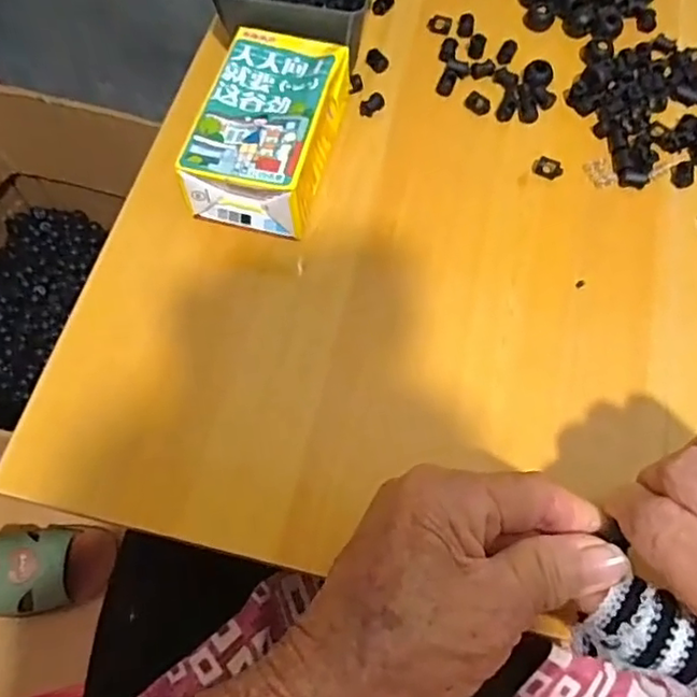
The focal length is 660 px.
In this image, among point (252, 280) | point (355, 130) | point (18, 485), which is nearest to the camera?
point (18, 485)

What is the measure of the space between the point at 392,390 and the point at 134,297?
0.453 feet

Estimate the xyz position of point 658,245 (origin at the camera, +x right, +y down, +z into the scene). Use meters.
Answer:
(0.169, -0.056, 0.358)

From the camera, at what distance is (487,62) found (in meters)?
0.406

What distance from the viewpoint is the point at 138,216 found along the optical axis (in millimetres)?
355

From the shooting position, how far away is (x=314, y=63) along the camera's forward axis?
358mm

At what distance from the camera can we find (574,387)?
1.051 feet

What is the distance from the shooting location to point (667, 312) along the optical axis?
1.107 ft

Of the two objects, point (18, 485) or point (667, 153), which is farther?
point (667, 153)

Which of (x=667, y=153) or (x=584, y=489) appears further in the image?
(x=667, y=153)

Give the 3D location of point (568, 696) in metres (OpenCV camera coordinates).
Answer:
(0.092, 0.145, 0.275)

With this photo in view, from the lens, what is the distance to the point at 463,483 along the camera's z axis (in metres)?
0.226

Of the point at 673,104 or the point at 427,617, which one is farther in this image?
the point at 673,104

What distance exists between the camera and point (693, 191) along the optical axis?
370 mm

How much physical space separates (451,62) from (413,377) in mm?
213

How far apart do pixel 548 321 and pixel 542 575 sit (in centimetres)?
15.1

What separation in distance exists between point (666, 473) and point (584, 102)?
26.0 centimetres

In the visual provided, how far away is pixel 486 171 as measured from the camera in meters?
0.379

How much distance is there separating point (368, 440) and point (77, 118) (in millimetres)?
611

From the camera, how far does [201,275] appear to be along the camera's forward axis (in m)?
0.346

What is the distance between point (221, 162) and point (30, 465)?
0.168 meters

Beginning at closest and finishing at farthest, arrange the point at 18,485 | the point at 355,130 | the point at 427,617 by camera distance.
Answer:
the point at 427,617 < the point at 18,485 < the point at 355,130

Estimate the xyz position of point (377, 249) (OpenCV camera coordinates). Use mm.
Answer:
(15, -54, 357)
